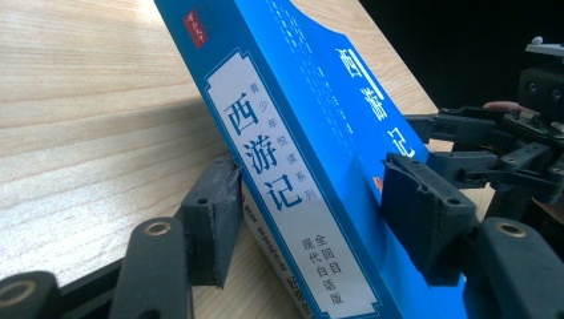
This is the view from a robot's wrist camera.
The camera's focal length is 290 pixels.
Q1. Find the real distance, not the image one, between the spot at pixel (488,273) and the spot at pixel (260,200).
A1. That's roughly 2.3 inches.

Q2. Camera distance of the spot at pixel (488,273)?
A2. Roughly 2.2 inches.

Q3. Estimate the camera's range to the spot at pixel (260,200).
A3. Its depth is about 3.5 inches.

Q4. the spot at pixel (480,257) further than 4 inches from cam
Answer yes or no.
A4. no

Q5. how far away is the spot at pixel (373,294) from the spot at pixel (248,157)
A5. They're about 2.1 inches apart.

Q6. the spot at pixel (373,294) or the spot at pixel (184,112) nearer to camera
A6. The spot at pixel (373,294) is closer to the camera.

Q7. From the camera, how far is the spot at pixel (474,166)?
A7. Close to 6.7 inches.

